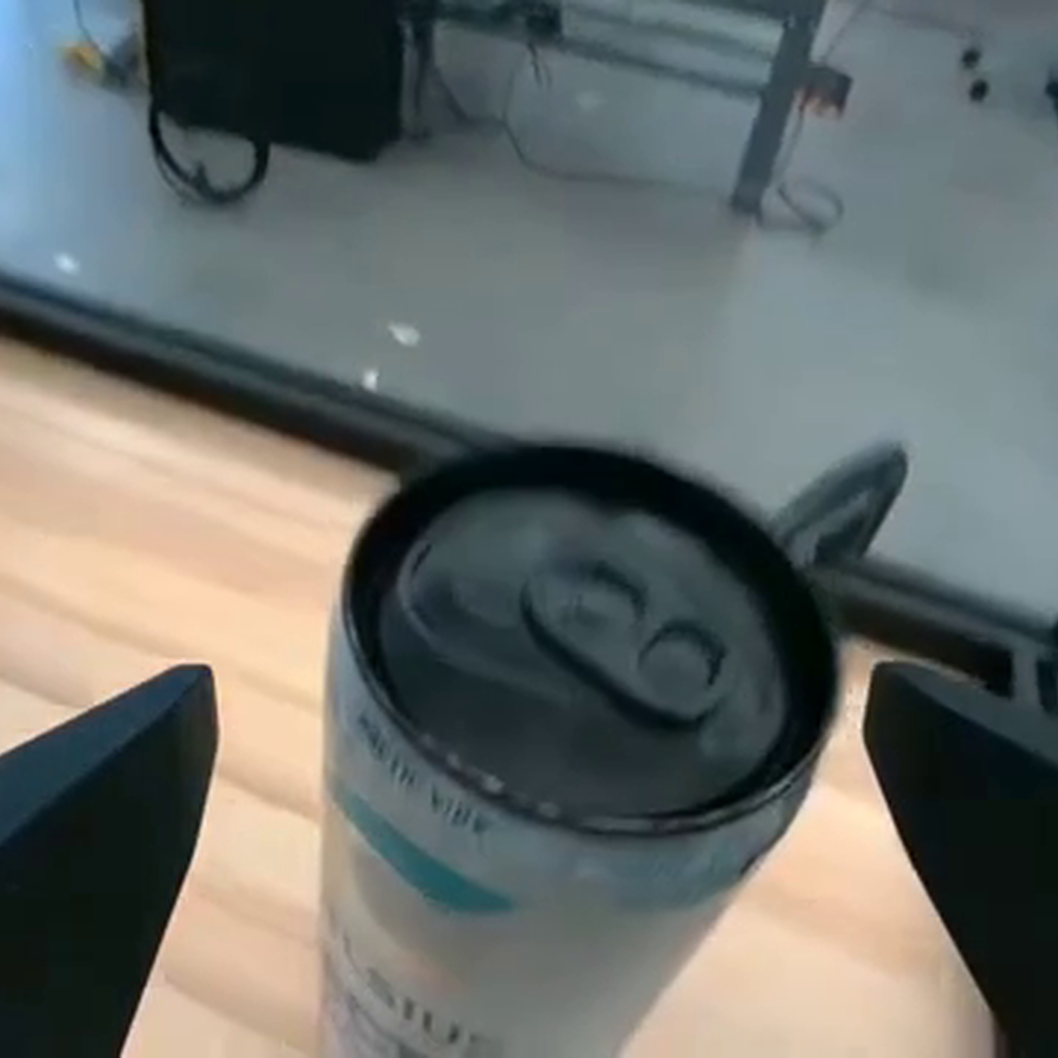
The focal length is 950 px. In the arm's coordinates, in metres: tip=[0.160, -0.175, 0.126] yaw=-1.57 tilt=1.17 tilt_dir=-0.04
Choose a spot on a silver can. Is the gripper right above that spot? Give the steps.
Silver can: at (580, 721)
Going straight down, the gripper lands at: (552, 695)
Gap right in the picture ~ 0.000 m
Gap up in the picture ~ -0.011 m
Picture right, in the arm's axes = (cos(yaw), sin(yaw)) = (cos(-1.57), sin(-1.57)) = (0.001, -1.000)
Picture up, in the arm's axes = (-sin(yaw), cos(yaw)) = (1.000, 0.001)
Move = gap right * picture right + gap up * picture up = 0.000 * (0.001, -1.000) + (-0.011) * (1.000, 0.001) = (-0.011, 0.000) m
New position = tip + move = (0.160, -0.175) + (-0.011, 0.000) = (0.149, -0.175) m
Length of the move = sqrt((-0.011)**2 + 0.000**2) = 0.011 m
Lined up (within 0.02 m)? 0.011 < 0.02, so yes
